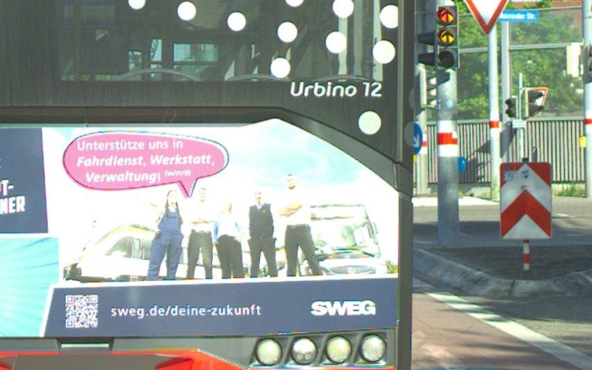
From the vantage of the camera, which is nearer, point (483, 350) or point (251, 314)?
point (251, 314)

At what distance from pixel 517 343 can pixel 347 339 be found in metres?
8.78

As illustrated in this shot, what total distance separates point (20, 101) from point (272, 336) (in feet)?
4.29

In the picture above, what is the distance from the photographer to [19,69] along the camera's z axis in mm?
8992

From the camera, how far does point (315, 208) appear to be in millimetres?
9153

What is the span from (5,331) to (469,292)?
14669 mm

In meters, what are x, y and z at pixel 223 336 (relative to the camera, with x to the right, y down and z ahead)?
(-0.28, 0.57, 9.07)

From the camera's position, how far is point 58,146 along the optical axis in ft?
29.5

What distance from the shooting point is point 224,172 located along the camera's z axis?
905cm

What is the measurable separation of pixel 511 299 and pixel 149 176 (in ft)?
44.2

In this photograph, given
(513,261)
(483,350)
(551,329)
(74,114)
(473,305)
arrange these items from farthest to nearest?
1. (513,261)
2. (473,305)
3. (551,329)
4. (483,350)
5. (74,114)

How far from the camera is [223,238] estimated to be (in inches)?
356

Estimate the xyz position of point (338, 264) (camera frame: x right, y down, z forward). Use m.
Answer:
(0.16, 0.30, 9.13)

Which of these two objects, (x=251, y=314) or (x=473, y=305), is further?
(x=473, y=305)

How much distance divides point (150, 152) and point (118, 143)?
20 centimetres

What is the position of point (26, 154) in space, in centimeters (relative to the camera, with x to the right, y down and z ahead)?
(-102, -12, 897)

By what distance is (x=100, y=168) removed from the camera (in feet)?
30.9

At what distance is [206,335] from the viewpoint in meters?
9.05

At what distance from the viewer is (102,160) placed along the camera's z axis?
30.9 feet

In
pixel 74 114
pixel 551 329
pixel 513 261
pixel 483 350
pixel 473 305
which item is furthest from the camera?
pixel 513 261

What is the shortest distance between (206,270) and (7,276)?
0.76m

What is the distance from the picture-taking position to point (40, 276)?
29.6 ft
